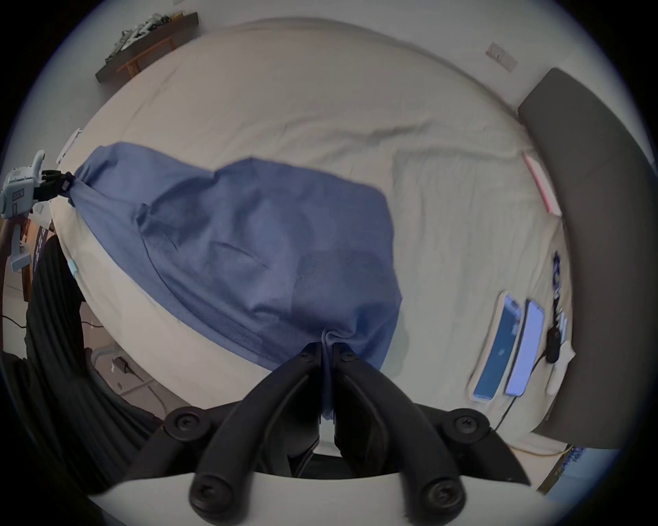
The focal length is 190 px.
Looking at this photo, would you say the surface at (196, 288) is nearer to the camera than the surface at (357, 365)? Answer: Nope
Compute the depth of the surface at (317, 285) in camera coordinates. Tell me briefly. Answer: 0.167 m.
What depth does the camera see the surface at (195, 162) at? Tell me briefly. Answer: The camera is 0.197 m from the surface at (195, 162).
